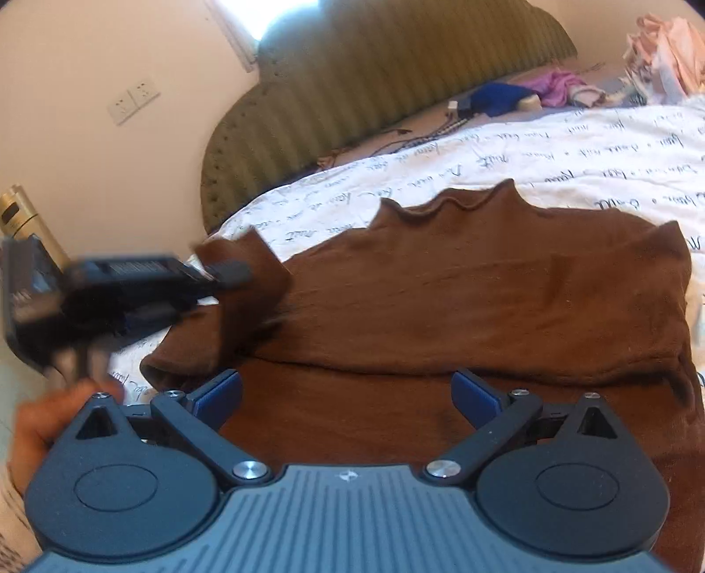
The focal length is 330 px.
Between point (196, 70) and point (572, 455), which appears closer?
point (572, 455)

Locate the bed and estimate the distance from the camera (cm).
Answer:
[551, 150], 31.5 cm

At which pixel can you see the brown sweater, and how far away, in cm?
(506, 282), 21.8 cm

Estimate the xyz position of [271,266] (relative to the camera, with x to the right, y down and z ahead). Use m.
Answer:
(-0.058, -0.022, 0.245)

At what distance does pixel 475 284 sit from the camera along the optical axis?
23.2cm

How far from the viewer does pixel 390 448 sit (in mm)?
166

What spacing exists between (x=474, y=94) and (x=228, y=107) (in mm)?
742

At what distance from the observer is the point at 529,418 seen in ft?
0.240

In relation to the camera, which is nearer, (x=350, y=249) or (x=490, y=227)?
(x=490, y=227)

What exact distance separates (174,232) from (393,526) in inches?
42.88

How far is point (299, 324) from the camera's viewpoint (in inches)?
11.25

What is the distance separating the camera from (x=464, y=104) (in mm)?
770

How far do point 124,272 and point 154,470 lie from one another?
0.129 metres

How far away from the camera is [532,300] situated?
195 mm

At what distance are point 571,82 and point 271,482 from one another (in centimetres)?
101.9

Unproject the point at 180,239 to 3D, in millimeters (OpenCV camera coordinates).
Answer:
(-541, -182, 960)

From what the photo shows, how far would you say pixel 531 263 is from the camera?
22.0 centimetres

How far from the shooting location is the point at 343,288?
0.988ft

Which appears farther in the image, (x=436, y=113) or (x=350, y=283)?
(x=436, y=113)

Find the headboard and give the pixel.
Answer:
(352, 83)
